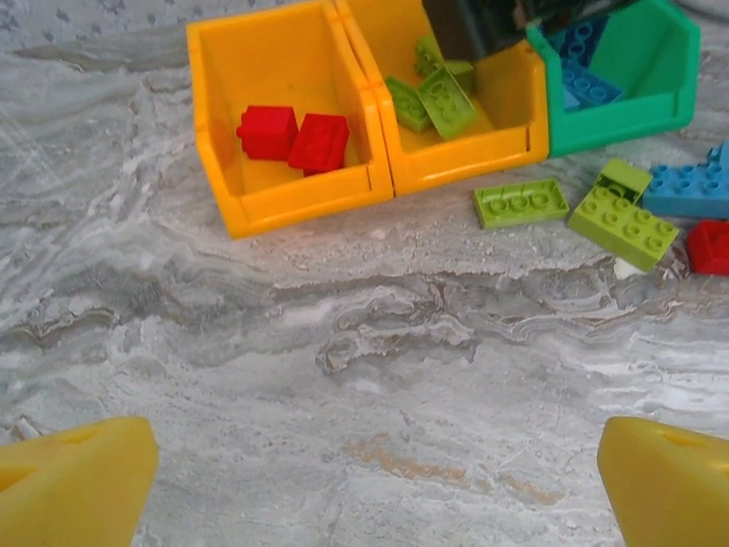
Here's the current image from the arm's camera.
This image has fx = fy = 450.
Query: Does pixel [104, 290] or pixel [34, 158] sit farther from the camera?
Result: My answer is pixel [34, 158].
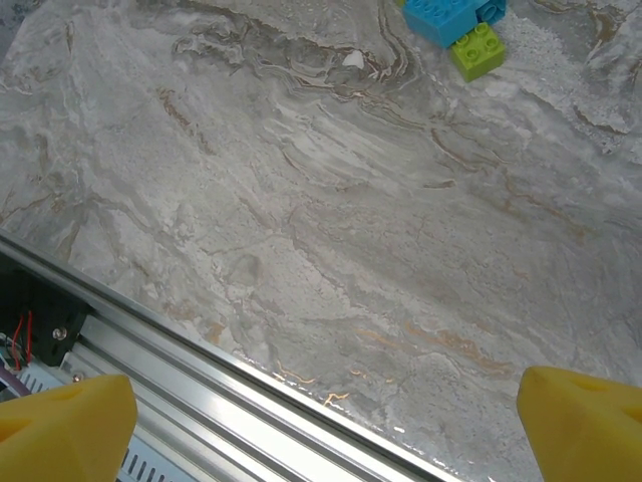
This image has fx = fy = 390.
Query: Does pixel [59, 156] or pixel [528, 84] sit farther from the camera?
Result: My answer is pixel [59, 156].
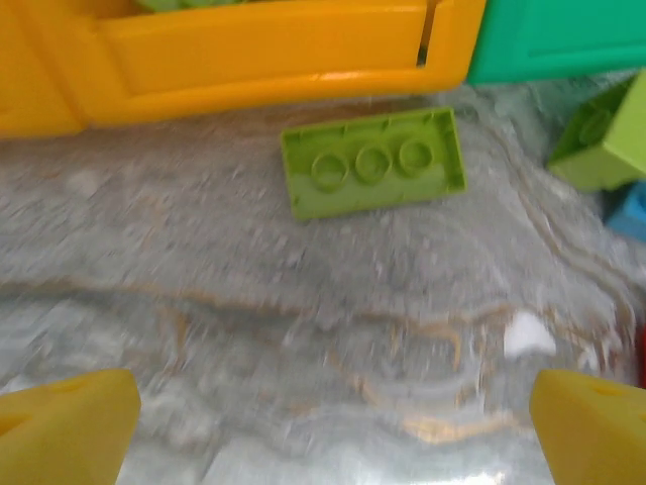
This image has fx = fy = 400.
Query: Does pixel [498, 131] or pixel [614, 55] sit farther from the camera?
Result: My answer is pixel [498, 131].
